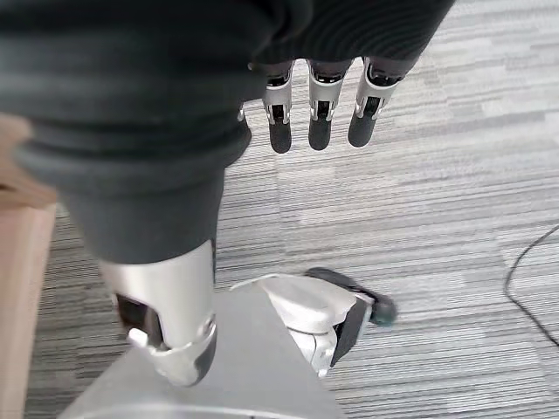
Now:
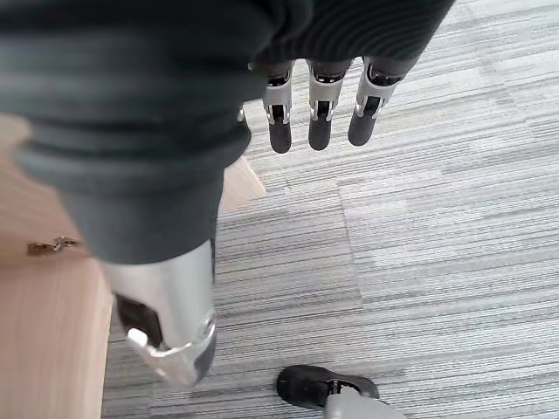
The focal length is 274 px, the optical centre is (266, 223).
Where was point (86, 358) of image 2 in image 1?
[18, 302]
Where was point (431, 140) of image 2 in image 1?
hidden
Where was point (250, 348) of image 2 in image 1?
hidden
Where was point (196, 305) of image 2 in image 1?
on the gripper
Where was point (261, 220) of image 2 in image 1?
hidden
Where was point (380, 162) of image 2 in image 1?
hidden
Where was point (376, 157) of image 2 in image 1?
hidden
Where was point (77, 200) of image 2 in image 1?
on the gripper
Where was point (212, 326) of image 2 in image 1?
on the gripper
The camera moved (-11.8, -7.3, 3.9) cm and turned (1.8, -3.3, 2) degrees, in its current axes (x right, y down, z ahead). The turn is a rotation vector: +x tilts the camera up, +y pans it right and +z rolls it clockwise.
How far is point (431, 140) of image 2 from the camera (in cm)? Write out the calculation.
In image 1: hidden, so can't triangulate
Depth ≈ 59.6 cm
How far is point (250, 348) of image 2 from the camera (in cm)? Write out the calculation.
In image 1: hidden, so can't triangulate
Depth ≈ 53.9 cm
